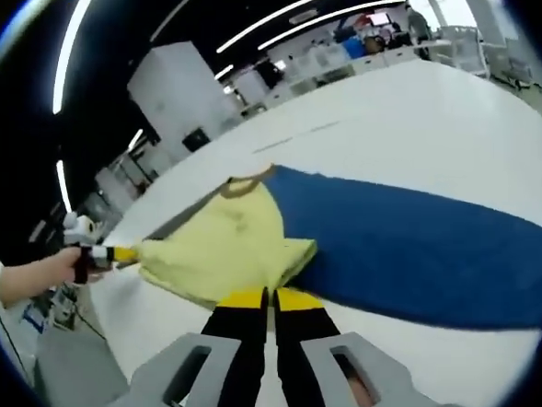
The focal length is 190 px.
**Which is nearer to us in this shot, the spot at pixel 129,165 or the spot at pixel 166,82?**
The spot at pixel 166,82

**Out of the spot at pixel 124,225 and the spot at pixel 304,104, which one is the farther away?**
The spot at pixel 124,225

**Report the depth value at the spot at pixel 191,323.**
0.178 meters

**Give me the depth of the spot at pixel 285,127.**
0.546 meters

